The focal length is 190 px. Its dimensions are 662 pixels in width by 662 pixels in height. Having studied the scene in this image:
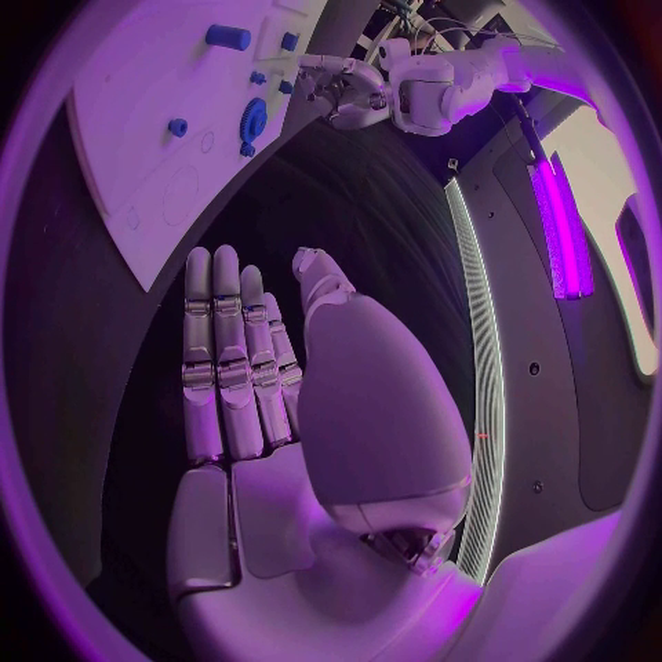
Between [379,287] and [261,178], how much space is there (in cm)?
62.9

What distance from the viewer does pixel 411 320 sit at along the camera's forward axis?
85.5 cm

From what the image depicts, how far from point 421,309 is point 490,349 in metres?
0.798

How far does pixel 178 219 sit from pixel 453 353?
4.321ft

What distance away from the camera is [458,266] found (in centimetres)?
154.2

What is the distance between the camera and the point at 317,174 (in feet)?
2.722

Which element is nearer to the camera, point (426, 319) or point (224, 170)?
point (224, 170)

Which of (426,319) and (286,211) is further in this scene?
(426,319)

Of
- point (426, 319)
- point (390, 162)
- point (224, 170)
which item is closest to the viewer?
point (224, 170)

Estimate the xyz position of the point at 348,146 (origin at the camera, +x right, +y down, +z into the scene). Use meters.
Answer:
(0.166, -1.126, 1.149)

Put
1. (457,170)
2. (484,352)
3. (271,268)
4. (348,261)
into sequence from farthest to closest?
(457,170)
(484,352)
(348,261)
(271,268)

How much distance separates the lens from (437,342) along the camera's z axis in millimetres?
941

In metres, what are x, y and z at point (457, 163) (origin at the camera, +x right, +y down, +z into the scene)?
(2.309, -2.374, 2.283)

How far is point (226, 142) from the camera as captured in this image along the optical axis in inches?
7.32

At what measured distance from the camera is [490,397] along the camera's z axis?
1.018 m

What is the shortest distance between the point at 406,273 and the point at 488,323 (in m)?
0.950

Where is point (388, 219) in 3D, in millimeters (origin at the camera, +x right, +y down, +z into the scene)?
(381, -549, 1032)

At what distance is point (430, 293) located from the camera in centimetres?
104.6

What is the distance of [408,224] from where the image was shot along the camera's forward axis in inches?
46.63

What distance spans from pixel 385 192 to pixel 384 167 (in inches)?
15.69

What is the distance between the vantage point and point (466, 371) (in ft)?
3.520

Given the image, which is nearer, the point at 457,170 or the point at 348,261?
the point at 348,261

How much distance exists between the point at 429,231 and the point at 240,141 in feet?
5.308
